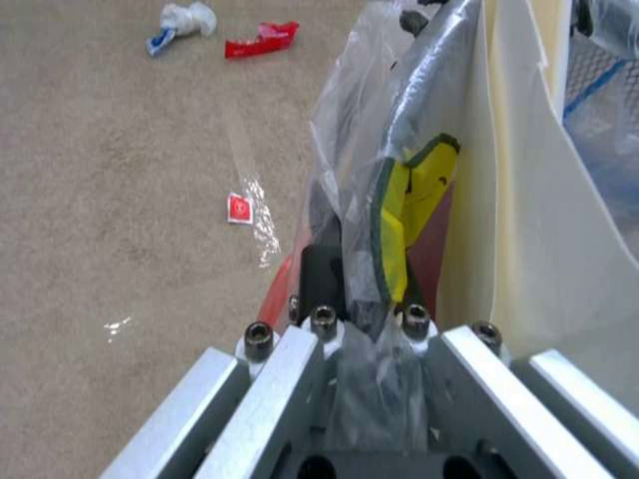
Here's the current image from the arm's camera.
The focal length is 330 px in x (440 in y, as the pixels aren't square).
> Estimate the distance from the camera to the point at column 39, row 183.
The point at column 39, row 183 is at a depth of 567 mm.
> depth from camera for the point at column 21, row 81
The point at column 21, row 81 is at a depth of 656 mm.
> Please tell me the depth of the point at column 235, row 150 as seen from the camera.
The z-distance from the camera to the point at column 235, row 150 is 705 mm.
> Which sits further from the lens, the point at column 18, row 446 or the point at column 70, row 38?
When the point at column 70, row 38 and the point at column 18, row 446 are compared by camera distance, the farther is the point at column 70, row 38.
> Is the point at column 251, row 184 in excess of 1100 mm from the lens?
nope
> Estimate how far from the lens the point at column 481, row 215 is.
In this image, the depth of the point at column 481, row 215 is roughly 118 mm.
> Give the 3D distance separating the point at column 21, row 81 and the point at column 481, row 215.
The distance of the point at column 21, row 81 from the point at column 481, row 215 is about 884 mm.
